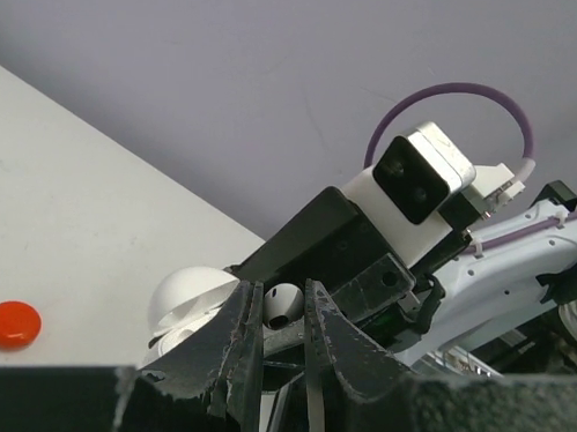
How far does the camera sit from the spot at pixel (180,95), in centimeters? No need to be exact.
That's 74 cm.
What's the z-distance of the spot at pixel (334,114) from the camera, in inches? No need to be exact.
28 in, roughly.
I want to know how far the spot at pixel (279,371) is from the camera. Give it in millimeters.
Its depth is about 236 mm.
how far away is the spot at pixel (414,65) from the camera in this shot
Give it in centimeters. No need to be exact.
Roughly 66 cm.
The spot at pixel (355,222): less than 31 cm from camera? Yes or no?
Yes.
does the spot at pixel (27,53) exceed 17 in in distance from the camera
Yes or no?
Yes.
